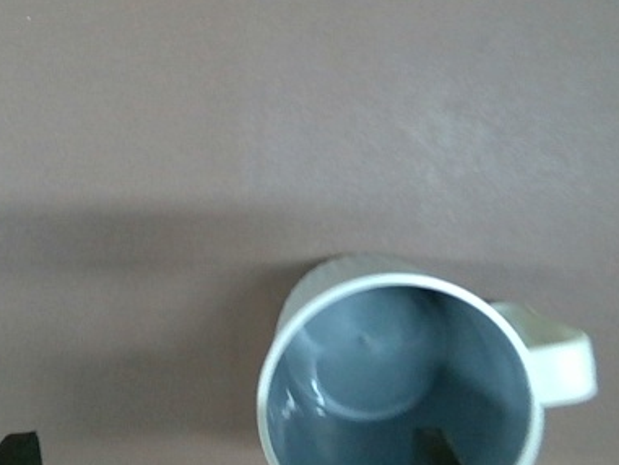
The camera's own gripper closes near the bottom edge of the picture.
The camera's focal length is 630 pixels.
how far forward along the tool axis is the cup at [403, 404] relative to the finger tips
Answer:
11 centimetres
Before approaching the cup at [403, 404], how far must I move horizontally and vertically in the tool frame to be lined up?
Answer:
7 centimetres to the right and 4 centimetres down
